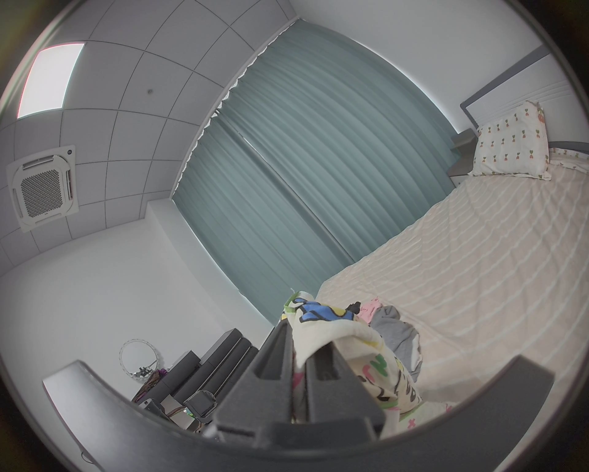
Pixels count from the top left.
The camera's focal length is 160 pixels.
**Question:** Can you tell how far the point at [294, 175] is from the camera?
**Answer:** 62.4in

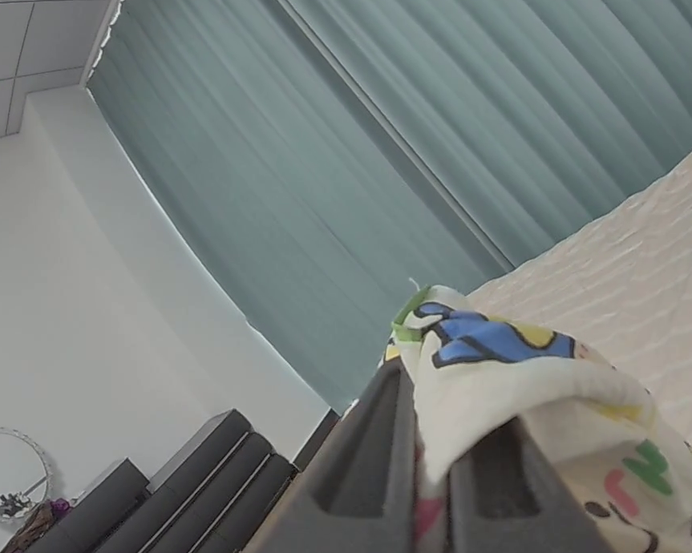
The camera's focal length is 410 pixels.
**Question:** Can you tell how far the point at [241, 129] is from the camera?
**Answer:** 82.3in

